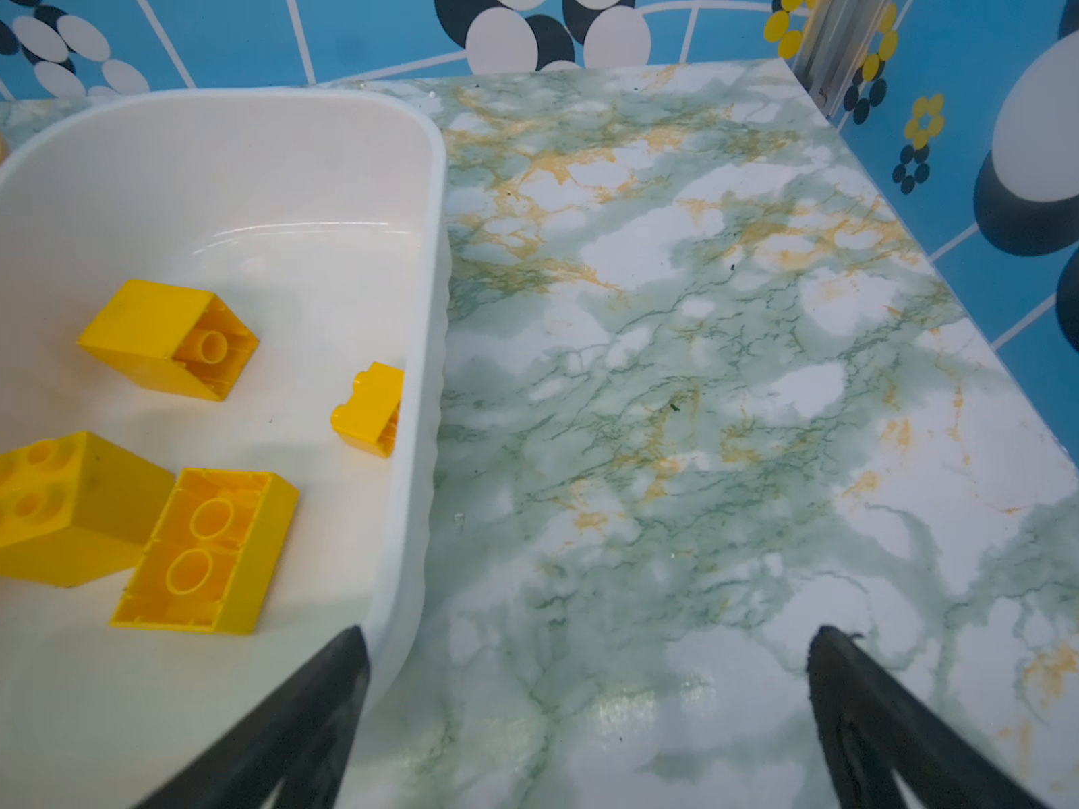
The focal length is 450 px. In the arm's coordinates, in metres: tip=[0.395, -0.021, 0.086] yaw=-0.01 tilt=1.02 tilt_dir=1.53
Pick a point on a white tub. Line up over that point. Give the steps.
White tub: at (219, 176)
Going straight down, the gripper lands at: (569, 669)
Gap right in the picture ≈ -0.171 m
Gap up in the picture ≈ 0.190 m
Picture right, in the arm's axes = (cos(yaw), sin(yaw)) = (cos(-0.01), sin(-0.01)) = (1.000, -0.010)
Picture up, in the arm's axes = (-sin(yaw), cos(yaw)) = (0.010, 1.000)
Move = gap right * picture right + gap up * picture up = -0.171 * (1.000, -0.010) + 0.190 * (0.010, 1.000) = (-0.169, 0.192) m
Goal = tip + move = (0.395, -0.021) + (-0.169, 0.192) = (0.226, 0.171) m
Length of the move = sqrt((-0.169)^2 + 0.192^2) = 0.256 m
Lined up to begin with (within 0.02 m)? 0.256 >= 0.02, so no
